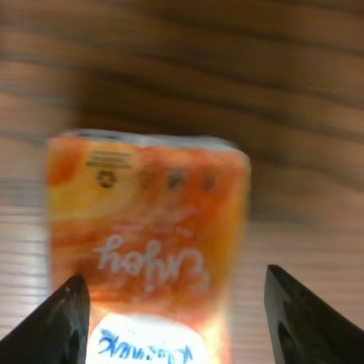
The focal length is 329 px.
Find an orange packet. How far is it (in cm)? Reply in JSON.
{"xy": [146, 243], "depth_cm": 9.7}
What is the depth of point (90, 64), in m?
0.106
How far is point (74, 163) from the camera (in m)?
0.095
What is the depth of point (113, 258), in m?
0.097
